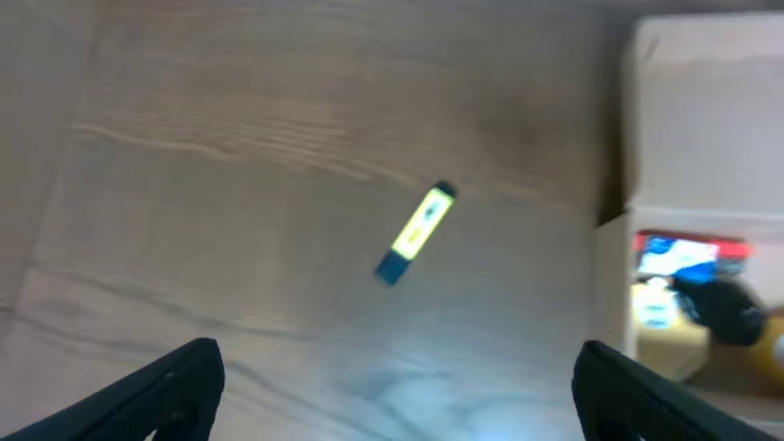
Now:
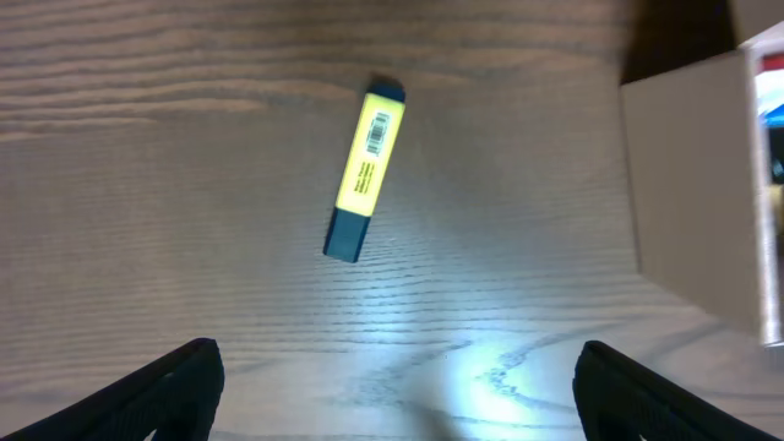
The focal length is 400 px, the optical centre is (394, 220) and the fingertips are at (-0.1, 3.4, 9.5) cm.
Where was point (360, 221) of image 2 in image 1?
[404, 260]
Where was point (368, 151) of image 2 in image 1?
[423, 219]
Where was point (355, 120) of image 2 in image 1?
[420, 200]
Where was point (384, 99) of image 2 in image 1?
[441, 193]
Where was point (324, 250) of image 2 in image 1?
[375, 272]
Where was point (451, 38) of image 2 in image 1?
[493, 172]
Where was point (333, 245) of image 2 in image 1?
[382, 271]
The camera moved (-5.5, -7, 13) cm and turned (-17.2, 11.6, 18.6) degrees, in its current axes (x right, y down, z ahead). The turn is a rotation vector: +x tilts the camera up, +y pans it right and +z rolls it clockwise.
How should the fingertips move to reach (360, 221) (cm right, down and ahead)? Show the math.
Same point in image 1: (404, 260)
Lens distortion: small
With the camera's turn undone = (404, 260) rotated by (17.2, -11.6, -18.6) degrees = (315, 148)
Disparity in y = 148 - 221 = -73 px
Pixels from centre = 148 - 220 = -72 px
Depth = (focal length * move down - pixels from centre * move ahead) / disparity = (400 * (-7) - (-72) * 13) / (-73) = (-2800 - (-936)) / (-73) = -1864 / (-73) = 25.5 cm
Right of the camera = (x - centre x) * depth / focal length = (360 - 394) * 25.5 / 400 = -2.2 cm
Down from the camera = (y - centre y) * depth / focal length = (221 - 220) * 25.5 / 400 = 0.1 cm
From the fingertips = (right, down, depth) - fingertips = (-2.2, 0.1, 25.5) - (-0.1, 3.4, 9.5) = (-2.1, -3.3, 16.0) cm
Between the fingers? no
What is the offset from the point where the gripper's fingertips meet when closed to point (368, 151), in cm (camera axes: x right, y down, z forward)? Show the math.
Same point in image 1: (423, 219)
Lens distortion: small
With the camera's turn undone = (423, 219) rotated by (17.2, -11.6, -18.6) degrees = (320, 100)
Disparity in y = 100 - 151 = -51 px
Pixels from centre = 100 - 220 = -120 px
Depth = (focal length * move down - pixels from centre * move ahead) / disparity = (400 * (-7) - (-120) * 13) / (-51) = (-2800 - (-1560)) / (-51) = -1240 / (-51) = 24.3 cm
Right of the camera = (x - centre x) * depth / focal length = (368 - 394) * 24.3 / 400 = -1.6 cm
Down from the camera = (y - centre y) * depth / focal length = (151 - 220) * 24.3 / 400 = -4.2 cm
From the fingertips = (right, down, depth) - fingertips = (-1.6, -4.2, 24.3) - (-0.1, 3.4, 9.5) = (-1.5, -7.6, 14.8) cm
Between the fingers? no
